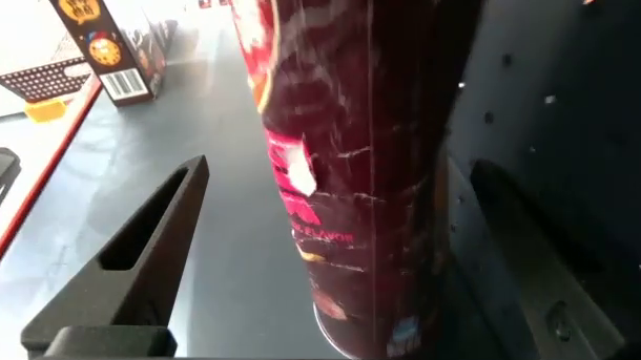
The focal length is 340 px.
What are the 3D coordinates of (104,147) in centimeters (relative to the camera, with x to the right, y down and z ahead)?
(-19.6, -3.0, 31.1)

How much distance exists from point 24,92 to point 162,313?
817 millimetres

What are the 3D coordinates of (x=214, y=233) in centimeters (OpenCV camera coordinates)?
(-7.0, 3.6, 23.0)

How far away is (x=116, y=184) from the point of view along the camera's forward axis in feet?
0.898

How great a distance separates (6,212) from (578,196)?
1.157 feet

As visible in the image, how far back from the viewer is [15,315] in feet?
0.664

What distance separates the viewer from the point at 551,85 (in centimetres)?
8.9

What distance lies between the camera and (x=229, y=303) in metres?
0.194

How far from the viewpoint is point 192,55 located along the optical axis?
0.430 m

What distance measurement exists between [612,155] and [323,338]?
0.483 ft

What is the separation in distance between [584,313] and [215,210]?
216 mm

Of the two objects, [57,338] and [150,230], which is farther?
[150,230]

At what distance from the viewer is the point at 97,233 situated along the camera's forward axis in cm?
24.0

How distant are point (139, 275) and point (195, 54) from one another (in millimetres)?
413

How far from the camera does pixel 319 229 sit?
0.092m

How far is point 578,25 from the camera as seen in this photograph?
0.077 meters

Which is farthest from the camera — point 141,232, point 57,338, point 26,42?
point 26,42

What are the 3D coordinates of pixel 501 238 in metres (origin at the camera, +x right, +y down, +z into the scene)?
(0.054, 0.017, 0.101)

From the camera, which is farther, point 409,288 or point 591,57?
point 409,288

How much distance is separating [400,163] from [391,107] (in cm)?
1.3

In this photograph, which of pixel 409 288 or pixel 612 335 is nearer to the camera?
pixel 612 335

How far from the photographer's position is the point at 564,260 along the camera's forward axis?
0.077 meters

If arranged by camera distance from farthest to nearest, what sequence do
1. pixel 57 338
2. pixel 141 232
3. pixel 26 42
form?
pixel 26 42 → pixel 141 232 → pixel 57 338
